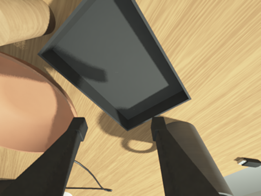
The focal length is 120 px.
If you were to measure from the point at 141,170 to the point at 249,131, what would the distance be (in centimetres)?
22.0

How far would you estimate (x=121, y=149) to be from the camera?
227mm

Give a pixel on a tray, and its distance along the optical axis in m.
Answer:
[115, 61], 0.128 m

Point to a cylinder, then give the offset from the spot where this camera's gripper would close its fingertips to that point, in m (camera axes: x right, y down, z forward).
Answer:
[24,20], offset (-0.059, -0.072, -0.027)

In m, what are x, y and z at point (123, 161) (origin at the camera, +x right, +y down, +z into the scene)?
(-0.015, 0.135, 0.254)

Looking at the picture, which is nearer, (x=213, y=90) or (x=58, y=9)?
(x=58, y=9)

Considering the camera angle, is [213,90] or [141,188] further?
[141,188]

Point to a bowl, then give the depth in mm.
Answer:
(31, 107), 164 mm

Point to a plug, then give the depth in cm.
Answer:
(249,162), 23.5 cm

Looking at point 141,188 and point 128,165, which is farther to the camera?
point 141,188

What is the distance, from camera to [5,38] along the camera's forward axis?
7.1cm

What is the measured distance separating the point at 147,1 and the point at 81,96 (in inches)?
4.93

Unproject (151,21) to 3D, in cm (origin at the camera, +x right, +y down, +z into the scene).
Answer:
(1.9, -7.0, 10.9)

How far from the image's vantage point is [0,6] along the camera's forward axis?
0.211 feet

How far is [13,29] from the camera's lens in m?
0.071

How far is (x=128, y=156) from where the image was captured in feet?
0.792

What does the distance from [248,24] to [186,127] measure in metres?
0.130

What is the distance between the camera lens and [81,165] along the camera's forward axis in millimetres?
258

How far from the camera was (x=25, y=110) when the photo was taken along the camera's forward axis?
16.8 centimetres

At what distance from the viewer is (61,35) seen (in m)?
0.106

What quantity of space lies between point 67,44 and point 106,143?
0.168 metres
